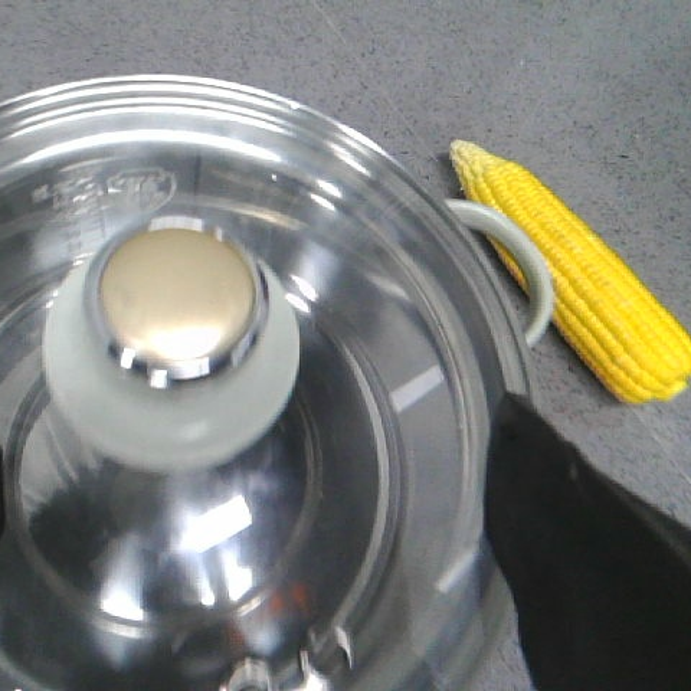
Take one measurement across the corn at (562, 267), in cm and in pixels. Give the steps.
Actual span ≈ 18.3 cm
Edges: (450, 146), (677, 392)
Span in pixels = √((677 − 450)² + (392 − 146)²) = 335 px
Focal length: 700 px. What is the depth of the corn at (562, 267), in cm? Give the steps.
Depth = focal length × actual span ÷ span in pixels = 700 × 18.3 ÷ 335 = 38.2 cm
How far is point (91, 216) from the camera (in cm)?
28.4
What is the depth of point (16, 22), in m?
0.460
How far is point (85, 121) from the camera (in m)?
0.262
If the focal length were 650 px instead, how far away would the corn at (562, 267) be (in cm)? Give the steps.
Depth = focal length × actual span ÷ span in pixels = 650 × 18.3 ÷ 335 = 35.5 cm
